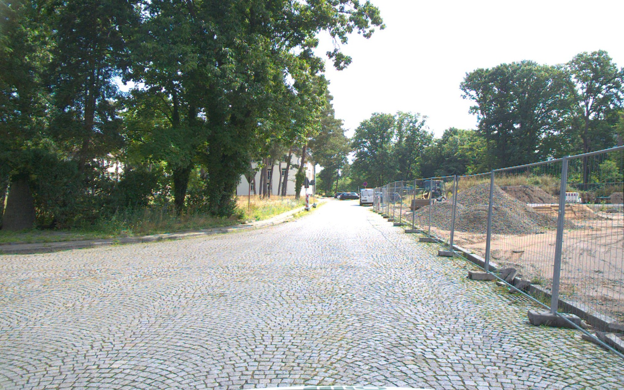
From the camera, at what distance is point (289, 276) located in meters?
9.97

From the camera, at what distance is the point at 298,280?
9.35 m

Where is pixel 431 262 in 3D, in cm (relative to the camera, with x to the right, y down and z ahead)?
(259, 152, 1189)

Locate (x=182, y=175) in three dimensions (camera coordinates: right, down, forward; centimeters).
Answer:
(-718, -85, 2797)

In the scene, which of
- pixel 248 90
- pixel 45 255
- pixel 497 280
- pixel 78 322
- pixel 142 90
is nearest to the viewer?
pixel 78 322

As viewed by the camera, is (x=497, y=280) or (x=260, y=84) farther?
(x=260, y=84)

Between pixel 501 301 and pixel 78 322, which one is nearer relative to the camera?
pixel 78 322

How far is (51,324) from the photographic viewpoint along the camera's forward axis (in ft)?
21.2

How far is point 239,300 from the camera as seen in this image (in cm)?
766

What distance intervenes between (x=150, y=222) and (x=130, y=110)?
671cm

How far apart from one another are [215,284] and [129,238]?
40.0 ft

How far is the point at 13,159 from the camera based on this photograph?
2116 cm

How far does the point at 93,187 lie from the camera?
76.0ft

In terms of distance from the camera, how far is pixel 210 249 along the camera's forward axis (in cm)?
1526

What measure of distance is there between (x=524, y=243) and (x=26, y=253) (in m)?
16.8

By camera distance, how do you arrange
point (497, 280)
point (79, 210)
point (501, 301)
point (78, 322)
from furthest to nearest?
point (79, 210) → point (497, 280) → point (501, 301) → point (78, 322)

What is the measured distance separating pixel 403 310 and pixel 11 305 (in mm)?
5778

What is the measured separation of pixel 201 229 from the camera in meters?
23.4

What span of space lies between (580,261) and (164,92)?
2051 centimetres

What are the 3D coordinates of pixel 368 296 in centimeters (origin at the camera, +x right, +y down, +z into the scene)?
(77, 152, 794)

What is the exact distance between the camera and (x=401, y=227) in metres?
23.1

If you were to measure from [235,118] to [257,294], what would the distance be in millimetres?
21937

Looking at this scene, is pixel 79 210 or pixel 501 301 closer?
pixel 501 301
